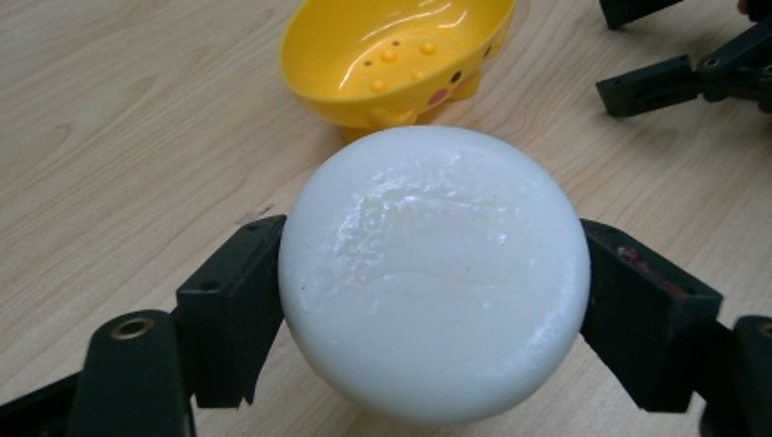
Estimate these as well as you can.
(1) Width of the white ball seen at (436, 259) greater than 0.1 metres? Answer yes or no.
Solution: No
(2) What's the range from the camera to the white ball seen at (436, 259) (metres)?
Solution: 0.075
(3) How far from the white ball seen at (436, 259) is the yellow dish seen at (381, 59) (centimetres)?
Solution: 14.6
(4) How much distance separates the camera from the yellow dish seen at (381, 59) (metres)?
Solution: 0.193
